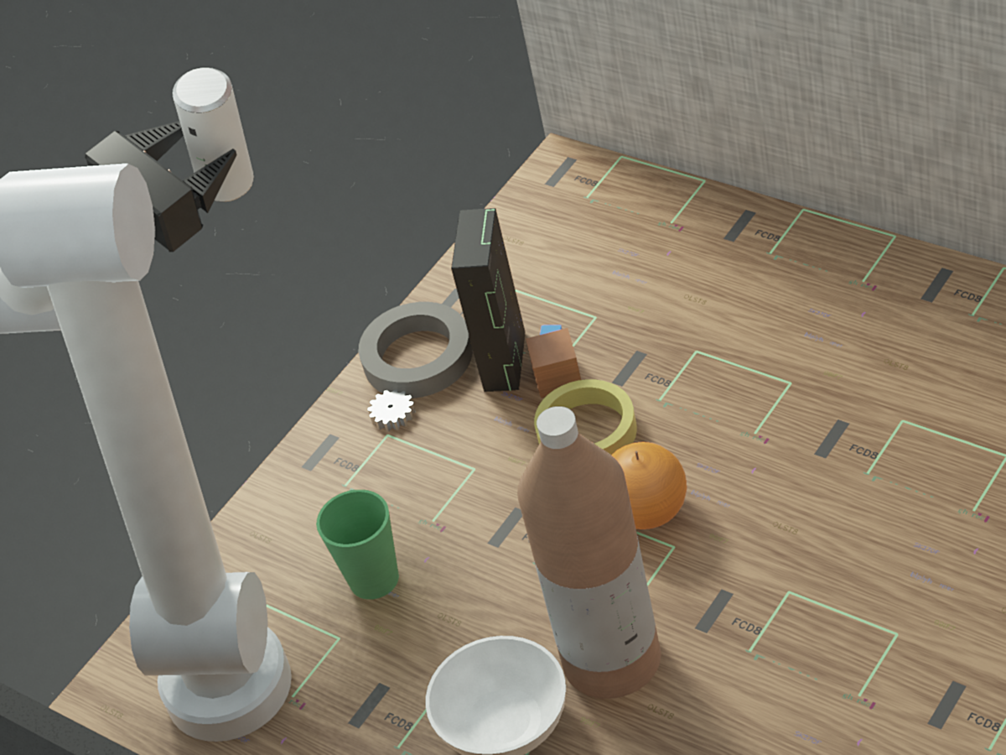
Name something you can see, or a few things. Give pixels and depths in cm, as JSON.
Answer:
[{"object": "cube", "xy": [552, 360], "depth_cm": 209.6}, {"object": "box", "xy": [489, 299], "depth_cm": 204.7}]

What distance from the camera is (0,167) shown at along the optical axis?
12.857 feet

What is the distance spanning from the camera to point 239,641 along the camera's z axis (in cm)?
182.5

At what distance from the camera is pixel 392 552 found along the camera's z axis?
6.433 feet

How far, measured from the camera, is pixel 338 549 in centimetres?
192.2

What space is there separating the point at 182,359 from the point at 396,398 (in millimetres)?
1402

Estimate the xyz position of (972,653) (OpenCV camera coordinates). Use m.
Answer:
(0.400, 0.235, 1.828)

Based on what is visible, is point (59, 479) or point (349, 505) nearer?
point (349, 505)

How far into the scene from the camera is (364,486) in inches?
82.05

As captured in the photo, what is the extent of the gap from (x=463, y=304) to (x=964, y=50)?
52.3 centimetres

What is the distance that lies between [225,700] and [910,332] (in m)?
0.750

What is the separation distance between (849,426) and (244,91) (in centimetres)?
215.7

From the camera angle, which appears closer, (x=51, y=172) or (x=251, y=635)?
(x=51, y=172)

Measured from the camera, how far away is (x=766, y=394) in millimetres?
2074

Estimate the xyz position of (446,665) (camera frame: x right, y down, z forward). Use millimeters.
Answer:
(-49, 250, 1864)

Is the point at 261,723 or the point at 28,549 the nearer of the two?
the point at 261,723

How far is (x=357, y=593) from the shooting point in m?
1.983

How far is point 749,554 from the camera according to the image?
1943 mm
